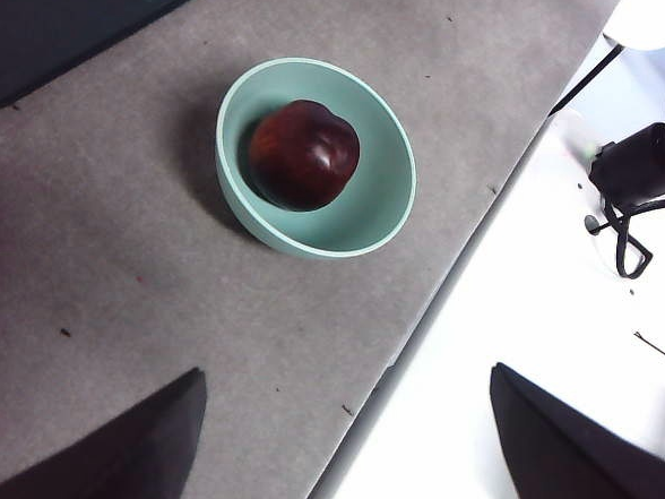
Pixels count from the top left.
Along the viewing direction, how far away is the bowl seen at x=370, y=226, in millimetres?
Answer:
311
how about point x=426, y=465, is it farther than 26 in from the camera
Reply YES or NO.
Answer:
NO
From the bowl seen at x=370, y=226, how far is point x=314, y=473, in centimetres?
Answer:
14.6
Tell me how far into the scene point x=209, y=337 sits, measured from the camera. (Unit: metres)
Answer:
0.287
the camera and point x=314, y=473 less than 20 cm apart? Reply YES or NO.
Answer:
NO
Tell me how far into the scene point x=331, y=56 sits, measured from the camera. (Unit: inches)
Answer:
15.1
